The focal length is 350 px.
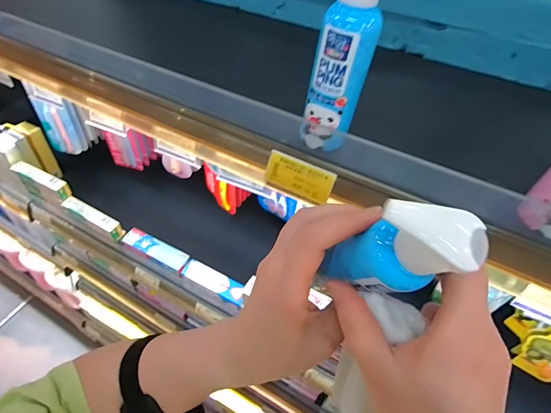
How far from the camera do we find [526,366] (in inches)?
22.00

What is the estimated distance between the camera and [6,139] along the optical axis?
744 mm

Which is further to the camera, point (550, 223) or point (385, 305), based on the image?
point (550, 223)

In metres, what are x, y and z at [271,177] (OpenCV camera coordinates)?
(-0.005, -0.028, 0.352)

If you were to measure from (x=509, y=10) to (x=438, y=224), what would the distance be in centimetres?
40.0

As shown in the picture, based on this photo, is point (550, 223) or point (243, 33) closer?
point (550, 223)

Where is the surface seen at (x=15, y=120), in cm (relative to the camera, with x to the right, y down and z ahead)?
(-59.2, -19.7, 74.6)

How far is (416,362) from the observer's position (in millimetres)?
193

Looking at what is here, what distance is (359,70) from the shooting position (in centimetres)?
27.8

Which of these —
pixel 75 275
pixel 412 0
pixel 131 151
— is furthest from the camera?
pixel 75 275

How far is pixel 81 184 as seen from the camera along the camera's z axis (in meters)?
0.852

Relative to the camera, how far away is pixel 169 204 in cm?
94.4

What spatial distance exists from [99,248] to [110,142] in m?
0.272

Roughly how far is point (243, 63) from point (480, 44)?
66.3 cm

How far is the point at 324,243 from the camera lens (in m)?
0.209

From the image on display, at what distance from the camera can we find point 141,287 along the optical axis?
86.1cm

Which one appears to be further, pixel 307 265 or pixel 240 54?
pixel 240 54

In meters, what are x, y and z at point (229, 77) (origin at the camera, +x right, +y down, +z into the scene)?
(-0.137, -0.374, 1.009)

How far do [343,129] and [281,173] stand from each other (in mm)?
70

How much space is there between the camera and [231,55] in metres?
0.966

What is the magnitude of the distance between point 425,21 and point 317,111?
261 mm

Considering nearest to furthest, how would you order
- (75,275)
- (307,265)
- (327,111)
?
(307,265) < (327,111) < (75,275)

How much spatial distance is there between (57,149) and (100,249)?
10.52 inches
